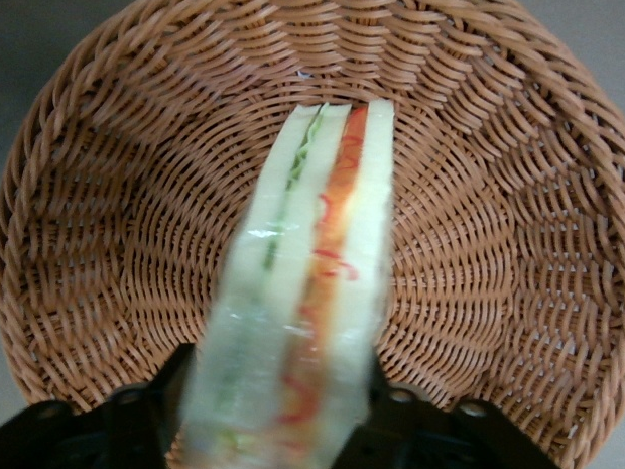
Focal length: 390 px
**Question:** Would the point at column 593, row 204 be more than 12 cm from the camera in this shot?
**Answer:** Yep.

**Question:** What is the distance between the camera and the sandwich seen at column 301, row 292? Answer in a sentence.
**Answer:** In camera coordinates, the sandwich seen at column 301, row 292 has a depth of 0.135 m.

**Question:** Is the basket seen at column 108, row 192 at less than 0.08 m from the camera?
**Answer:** Nope.

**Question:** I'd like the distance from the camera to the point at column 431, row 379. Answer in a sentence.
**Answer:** Seen from the camera, the point at column 431, row 379 lies at a depth of 0.224 m.

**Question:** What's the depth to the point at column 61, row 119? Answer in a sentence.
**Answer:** The camera sees the point at column 61, row 119 at a depth of 0.159 m.

